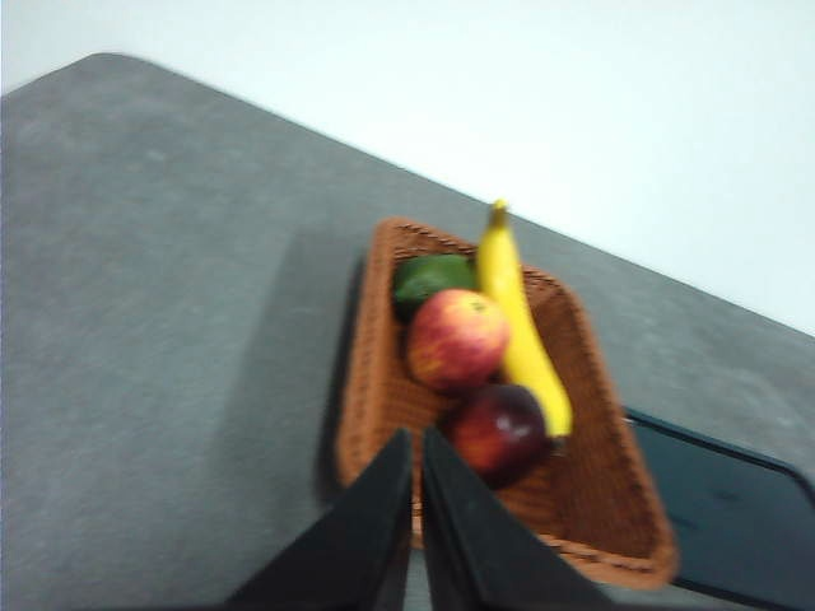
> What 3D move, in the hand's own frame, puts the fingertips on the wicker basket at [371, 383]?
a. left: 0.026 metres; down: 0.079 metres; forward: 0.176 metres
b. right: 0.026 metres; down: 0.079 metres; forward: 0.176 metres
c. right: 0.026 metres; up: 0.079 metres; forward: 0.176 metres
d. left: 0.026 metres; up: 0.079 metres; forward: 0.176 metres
a
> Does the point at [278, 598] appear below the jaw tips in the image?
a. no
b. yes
b
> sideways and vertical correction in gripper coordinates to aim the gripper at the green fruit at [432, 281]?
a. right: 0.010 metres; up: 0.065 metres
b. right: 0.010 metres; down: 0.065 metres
b
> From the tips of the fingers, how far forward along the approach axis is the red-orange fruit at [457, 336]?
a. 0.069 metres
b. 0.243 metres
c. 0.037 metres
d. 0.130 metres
b
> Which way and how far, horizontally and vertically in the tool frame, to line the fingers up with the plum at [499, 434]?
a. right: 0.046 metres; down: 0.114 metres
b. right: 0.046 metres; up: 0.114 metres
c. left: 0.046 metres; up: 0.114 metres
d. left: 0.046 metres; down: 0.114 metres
a
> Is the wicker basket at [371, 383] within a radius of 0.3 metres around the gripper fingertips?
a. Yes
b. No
a
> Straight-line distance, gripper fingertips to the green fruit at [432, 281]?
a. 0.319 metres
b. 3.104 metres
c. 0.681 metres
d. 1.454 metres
a
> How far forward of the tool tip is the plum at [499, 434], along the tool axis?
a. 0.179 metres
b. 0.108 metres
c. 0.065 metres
a
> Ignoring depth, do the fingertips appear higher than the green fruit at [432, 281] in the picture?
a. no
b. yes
a
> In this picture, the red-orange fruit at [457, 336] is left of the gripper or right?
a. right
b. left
a
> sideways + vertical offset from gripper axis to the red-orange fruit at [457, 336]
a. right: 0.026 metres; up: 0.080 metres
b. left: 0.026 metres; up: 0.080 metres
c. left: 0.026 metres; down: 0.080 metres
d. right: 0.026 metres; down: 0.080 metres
d
